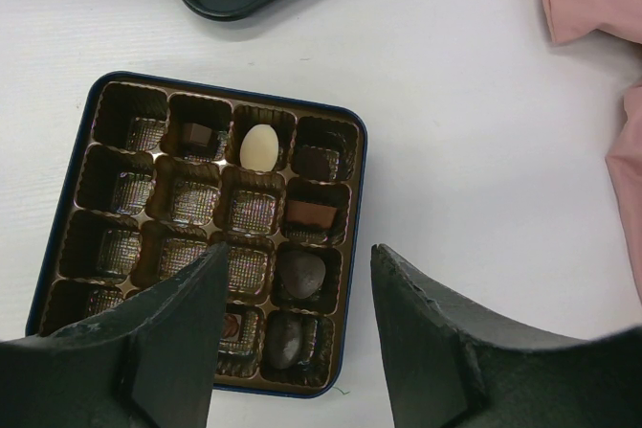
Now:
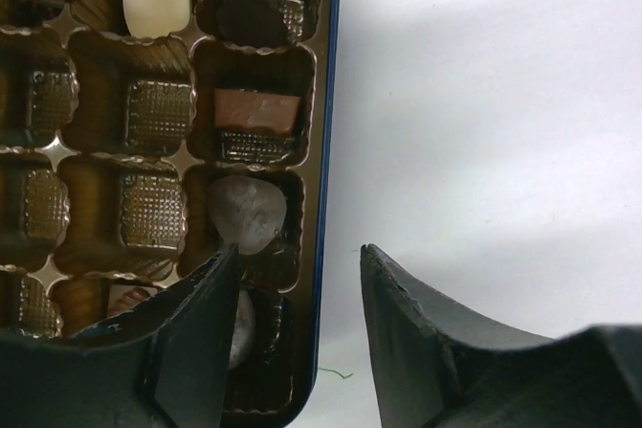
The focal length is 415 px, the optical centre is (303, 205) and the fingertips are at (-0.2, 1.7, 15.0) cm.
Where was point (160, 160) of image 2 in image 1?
[265, 237]
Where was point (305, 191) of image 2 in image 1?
[342, 259]
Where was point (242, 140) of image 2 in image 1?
[298, 230]
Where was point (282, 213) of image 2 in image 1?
[322, 274]
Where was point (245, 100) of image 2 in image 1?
[306, 207]
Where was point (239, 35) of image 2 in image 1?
[305, 171]
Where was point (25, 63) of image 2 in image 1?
[176, 175]
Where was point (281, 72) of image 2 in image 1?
[327, 193]
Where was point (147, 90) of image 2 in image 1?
[244, 196]
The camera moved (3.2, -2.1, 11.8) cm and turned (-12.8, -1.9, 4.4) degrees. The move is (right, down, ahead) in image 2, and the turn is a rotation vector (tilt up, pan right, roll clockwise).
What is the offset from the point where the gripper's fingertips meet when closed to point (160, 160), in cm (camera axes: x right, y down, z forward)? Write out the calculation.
Same point in image 1: (265, 237)
Lens distortion: small
With the camera's turn undone = (265, 237) rotated by (12.8, 1.9, -4.4) degrees = (278, 146)
Disparity in x = 278 − 160 = 118 px
Pixels from centre = 278 − 303 = -25 px
Depth = (focal length × move right − pixels from centre × move ahead) / disparity = (415 × 3.2 − (-25) × 11.8) / 118 = (1328 − (-295)) / 118 = 1623 / 118 = 13.8 cm
Right of the camera = (x − centre x) × depth / focal length = (160 − 303) × 13.8 / 415 = -4.8 cm
Down from the camera = (y − centre y) × depth / focal length = (160 − 205) × 13.8 / 415 = -1.5 cm
From the fingertips = (right, down, depth) − fingertips = (-4.8, -1.5, 13.8) − (-0.2, 1.7, 15.0) = (-4.6, -3.2, -1.2) cm
Would the fingertips close on that exact spot? no
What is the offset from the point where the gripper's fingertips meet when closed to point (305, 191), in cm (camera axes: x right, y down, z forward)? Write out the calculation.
Same point in image 1: (342, 259)
Lens distortion: small
With the camera's turn undone = (342, 259) rotated by (12.8, 1.9, -4.4) degrees = (356, 162)
Disparity in x = 356 − 305 = 51 px
Pixels from centre = 356 − 303 = 53 px
Depth = (focal length × move right − pixels from centre × move ahead) / disparity = (415 × 3.2 − 53 × 11.8) / 51 = (1328 − 625.4) / 51 = 702.6 / 51 = 13.8 cm
Right of the camera = (x − centre x) × depth / focal length = (305 − 303) × 13.8 / 415 = 0.1 cm
Down from the camera = (y − centre y) × depth / focal length = (191 − 205) × 13.8 / 415 = -0.5 cm
From the fingertips = (right, down, depth) − fingertips = (0.1, -0.5, 13.8) − (-0.2, 1.7, 15.0) = (0.3, -2.2, -1.2) cm
Would the fingertips close on that exact spot? no
